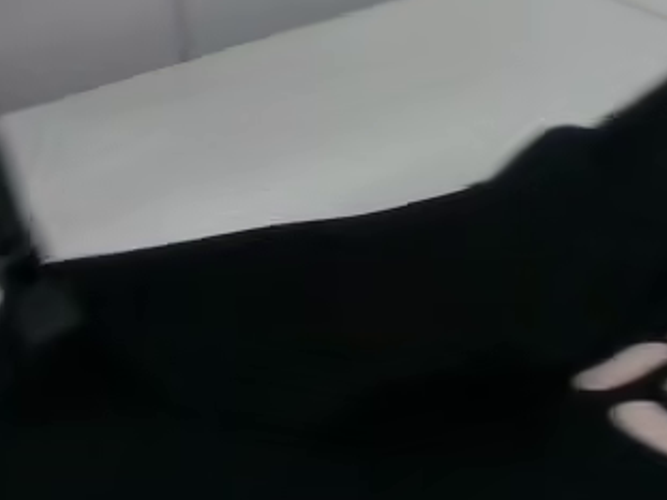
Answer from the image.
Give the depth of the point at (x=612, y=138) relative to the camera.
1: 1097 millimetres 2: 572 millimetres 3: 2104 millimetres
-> 2
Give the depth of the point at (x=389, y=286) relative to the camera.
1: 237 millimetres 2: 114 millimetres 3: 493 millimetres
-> 3
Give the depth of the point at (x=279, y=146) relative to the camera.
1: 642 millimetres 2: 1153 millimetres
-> 1
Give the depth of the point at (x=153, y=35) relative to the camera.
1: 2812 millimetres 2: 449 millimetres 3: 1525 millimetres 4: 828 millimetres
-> 4
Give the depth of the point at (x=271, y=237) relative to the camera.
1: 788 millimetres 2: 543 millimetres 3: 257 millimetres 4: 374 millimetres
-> 2
